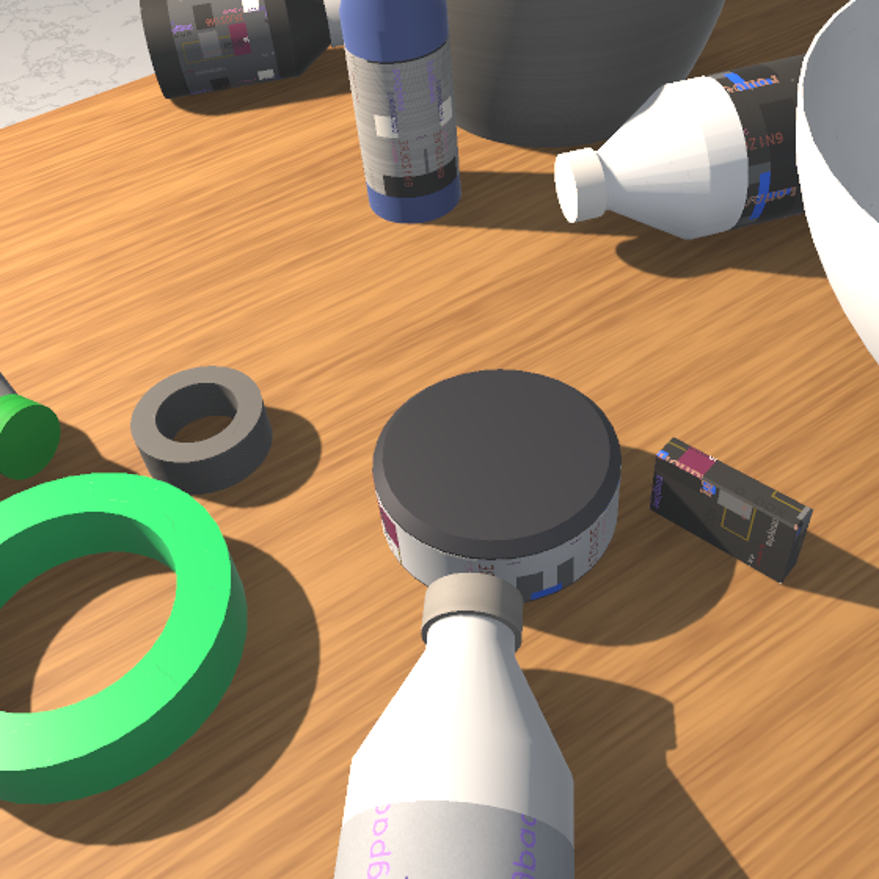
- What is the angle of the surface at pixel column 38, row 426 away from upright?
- 0 deg
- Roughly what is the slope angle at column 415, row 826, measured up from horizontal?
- 15 deg
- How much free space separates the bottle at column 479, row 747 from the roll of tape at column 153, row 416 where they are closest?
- 0.107 m
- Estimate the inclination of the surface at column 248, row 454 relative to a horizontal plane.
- 90 deg
